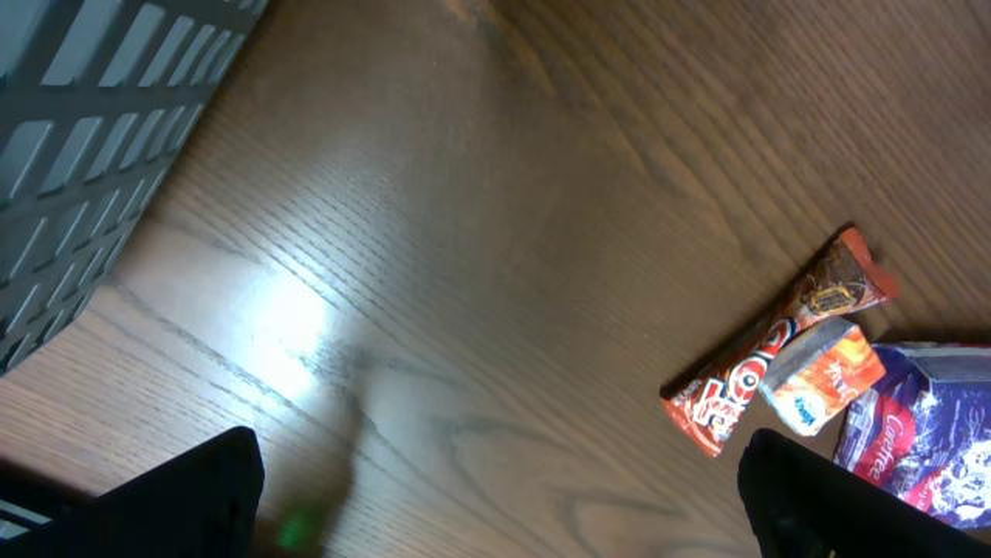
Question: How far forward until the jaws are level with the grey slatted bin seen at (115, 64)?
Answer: 3.6 inches.

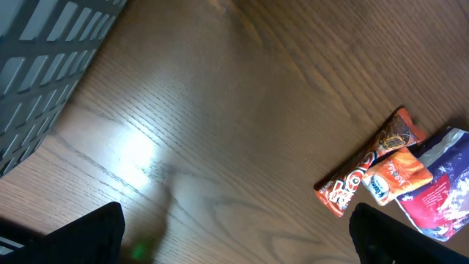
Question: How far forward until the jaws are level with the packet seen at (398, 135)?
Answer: 8.6 inches.

